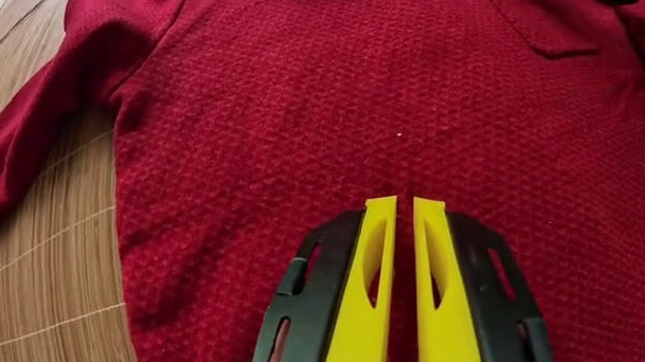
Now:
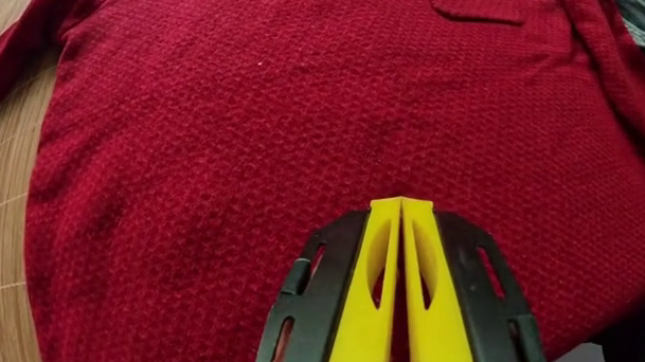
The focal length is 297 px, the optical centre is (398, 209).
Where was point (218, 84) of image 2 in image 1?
[359, 159]
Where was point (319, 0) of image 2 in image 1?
[426, 47]
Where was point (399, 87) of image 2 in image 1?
[535, 147]
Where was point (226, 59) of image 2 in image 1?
[356, 127]
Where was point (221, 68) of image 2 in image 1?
[355, 138]
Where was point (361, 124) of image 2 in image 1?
[516, 192]
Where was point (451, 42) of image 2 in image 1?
[558, 88]
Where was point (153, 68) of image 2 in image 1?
[262, 140]
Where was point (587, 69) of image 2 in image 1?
out of view
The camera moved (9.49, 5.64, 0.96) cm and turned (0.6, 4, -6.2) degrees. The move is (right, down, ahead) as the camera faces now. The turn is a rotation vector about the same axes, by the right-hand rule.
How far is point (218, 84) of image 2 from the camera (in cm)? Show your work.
In image 1: (359, 159)
Lens distortion: too large to triangulate
Depth by eye ≈ 18.2 cm
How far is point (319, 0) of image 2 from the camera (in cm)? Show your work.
In image 1: (426, 47)
Lens distortion: too large to triangulate
Depth by eye ≈ 22.8 cm
